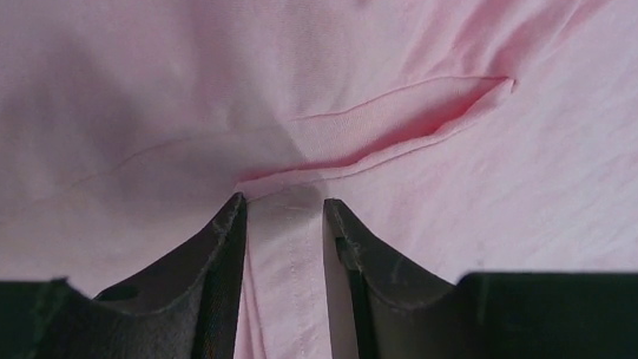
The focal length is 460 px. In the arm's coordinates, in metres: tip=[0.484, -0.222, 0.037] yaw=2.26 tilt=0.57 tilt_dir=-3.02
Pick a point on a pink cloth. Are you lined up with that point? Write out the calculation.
Pink cloth: pixel (431, 43)
Where the gripper would land: (280, 192)
Offset right in the image ≈ 0.054 m
Offset up in the image ≈ 0.046 m
Image right, in the arm's axes = (cos(yaw), sin(yaw)) = (cos(2.26), sin(2.26)) = (-0.636, 0.772)
Image up, in the arm's axes = (-sin(yaw), cos(yaw)) = (-0.772, -0.636)
Move = offset right × image right + offset up × image up = 0.054 × (-0.636, 0.772) + 0.046 × (-0.772, -0.636) = (-0.070, 0.012) m
New position = tip + move = (0.484, -0.222) + (-0.070, 0.012) = (0.414, -0.210) m
Distance to move = √((-0.070)² + 0.012²) = 0.071 m
Lined up (within 0.02 m)? 0.071 ≥ 0.02, so no
